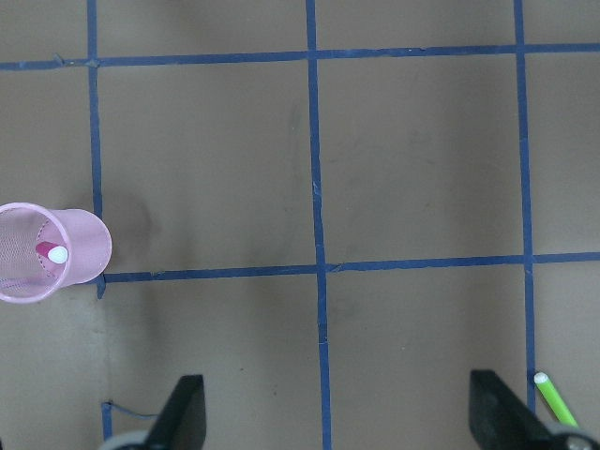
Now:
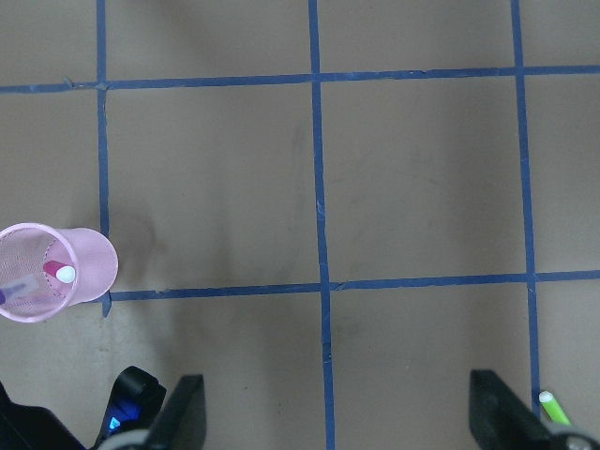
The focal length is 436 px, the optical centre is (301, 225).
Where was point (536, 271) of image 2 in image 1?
[534, 252]
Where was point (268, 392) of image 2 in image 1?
[264, 373]
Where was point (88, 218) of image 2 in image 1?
[81, 199]
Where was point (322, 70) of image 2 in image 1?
[318, 47]
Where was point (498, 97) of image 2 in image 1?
[498, 76]
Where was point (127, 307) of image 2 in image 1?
[122, 288]
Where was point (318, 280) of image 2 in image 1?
[314, 262]
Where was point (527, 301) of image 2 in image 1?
[524, 283]
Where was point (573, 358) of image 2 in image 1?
[569, 340]
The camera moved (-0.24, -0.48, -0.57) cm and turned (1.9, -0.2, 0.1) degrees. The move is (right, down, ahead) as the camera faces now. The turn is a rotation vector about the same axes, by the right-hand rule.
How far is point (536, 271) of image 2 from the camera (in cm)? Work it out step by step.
Same point in image 1: (534, 252)
Lens distortion: small
With the camera's turn undone = (534, 252) rotated by (-1.9, 0.2, -0.1) degrees = (537, 266)
Parallax in y = 266 - 271 = -5 px, too small to triangulate
Estimated depth ≈ 49.9 cm
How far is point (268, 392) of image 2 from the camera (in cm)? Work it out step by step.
Same point in image 1: (264, 373)
Lens distortion: small
With the camera's turn undone = (264, 373) rotated by (-1.9, 0.2, -0.1) degrees = (265, 389)
Parallax in x = 265 - 268 = -3 px, too small to triangulate
Estimated depth ≈ 49.0 cm
